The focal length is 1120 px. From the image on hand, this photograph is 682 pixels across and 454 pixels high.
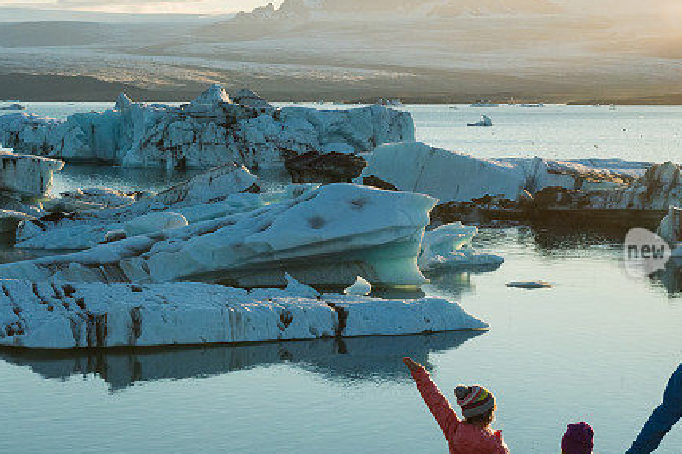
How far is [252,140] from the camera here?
4599cm

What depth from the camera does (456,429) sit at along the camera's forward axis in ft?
18.1

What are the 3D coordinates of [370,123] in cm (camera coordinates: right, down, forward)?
(116, -408, 4439)

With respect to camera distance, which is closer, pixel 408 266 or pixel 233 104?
pixel 408 266

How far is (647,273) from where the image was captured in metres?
21.7

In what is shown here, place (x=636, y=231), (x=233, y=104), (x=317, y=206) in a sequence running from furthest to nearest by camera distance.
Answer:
1. (x=233, y=104)
2. (x=636, y=231)
3. (x=317, y=206)

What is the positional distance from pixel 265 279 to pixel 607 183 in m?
15.5

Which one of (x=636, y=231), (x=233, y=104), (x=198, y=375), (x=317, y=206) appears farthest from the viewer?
(x=233, y=104)

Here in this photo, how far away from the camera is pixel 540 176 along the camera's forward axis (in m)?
31.9

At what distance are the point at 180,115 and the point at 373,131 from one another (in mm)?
8009

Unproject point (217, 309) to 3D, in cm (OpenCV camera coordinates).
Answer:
(-160, 108, 1454)

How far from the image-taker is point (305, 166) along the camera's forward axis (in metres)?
42.9

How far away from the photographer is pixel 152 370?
1322 cm

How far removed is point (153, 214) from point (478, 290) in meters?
7.25

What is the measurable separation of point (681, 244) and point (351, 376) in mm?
13669

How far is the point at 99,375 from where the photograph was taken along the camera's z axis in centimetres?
1298

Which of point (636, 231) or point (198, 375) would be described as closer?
point (198, 375)

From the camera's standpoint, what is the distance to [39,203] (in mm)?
33418

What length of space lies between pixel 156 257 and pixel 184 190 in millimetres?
8578

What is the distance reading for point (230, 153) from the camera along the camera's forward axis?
46.4 meters

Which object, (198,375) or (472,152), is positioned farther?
(472,152)

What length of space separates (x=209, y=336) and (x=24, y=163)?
2043cm

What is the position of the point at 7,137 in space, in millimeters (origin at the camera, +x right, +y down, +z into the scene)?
(-14382, -3840, 48454)
